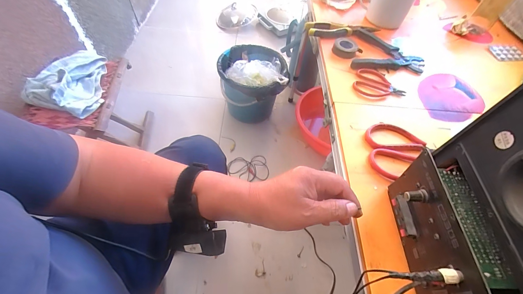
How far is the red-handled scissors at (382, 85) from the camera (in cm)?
48.2
